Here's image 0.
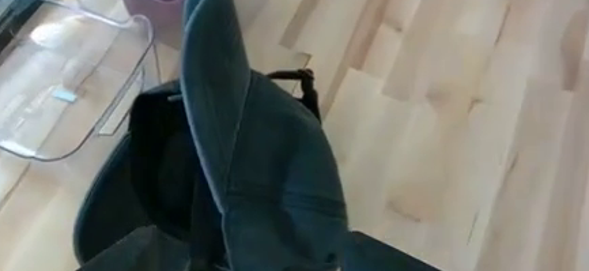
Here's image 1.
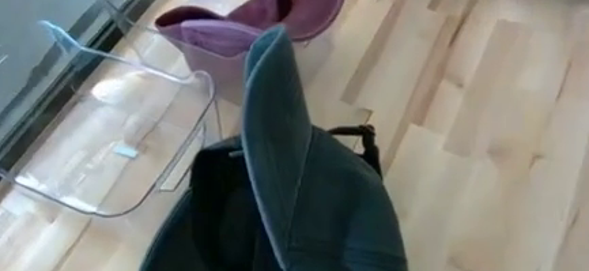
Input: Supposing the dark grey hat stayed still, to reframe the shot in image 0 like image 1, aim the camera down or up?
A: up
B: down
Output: A
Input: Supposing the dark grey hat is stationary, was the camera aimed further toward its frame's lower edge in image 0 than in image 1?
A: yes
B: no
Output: A
